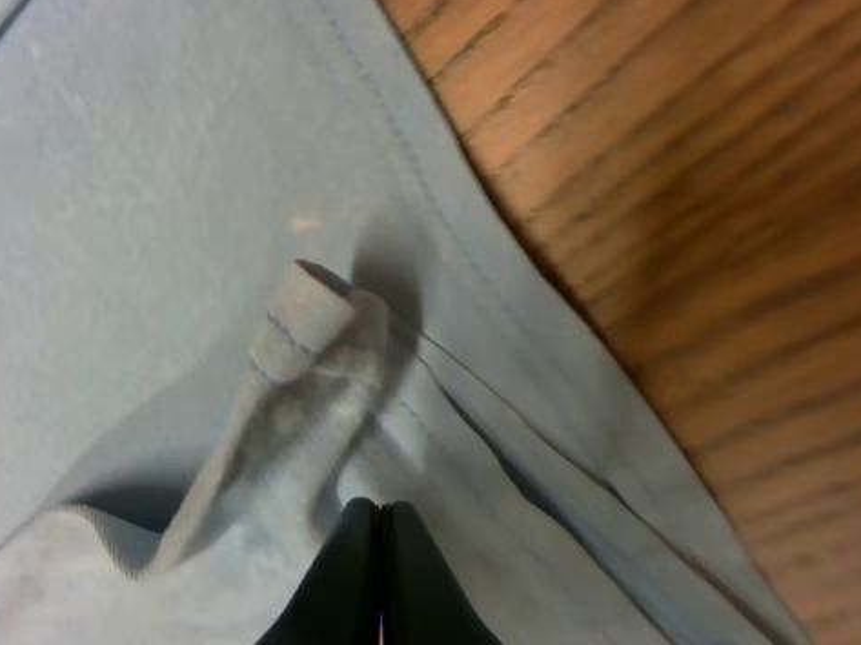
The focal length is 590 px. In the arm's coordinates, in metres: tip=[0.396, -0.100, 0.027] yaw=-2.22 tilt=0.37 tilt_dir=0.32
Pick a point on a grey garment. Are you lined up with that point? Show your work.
Grey garment: at (148, 143)
Spot straight below the gripper: (427, 445)
Offset right in the picture ≈ -0.068 m
Offset up in the picture ≈ 0.064 m
Picture right, in the arm's axes = (cos(yaw), sin(yaw)) = (cos(-2.22), sin(-2.22)) = (-0.605, -0.797)
Picture up, in the arm's axes = (-sin(yaw), cos(yaw)) = (0.797, -0.605)
Move = offset right * picture right + offset up * picture up = -0.068 * (-0.605, -0.797) + 0.064 * (0.797, -0.605) = (0.092, 0.015) m
Target = tip + move = (0.396, -0.100) + (0.092, 0.015) = (0.488, -0.085) m
Distance to move = sqrt(0.092^2 + 0.015^2) = 0.093 m
Lined up (within 0.02 m)? 0.093 >= 0.02, so no
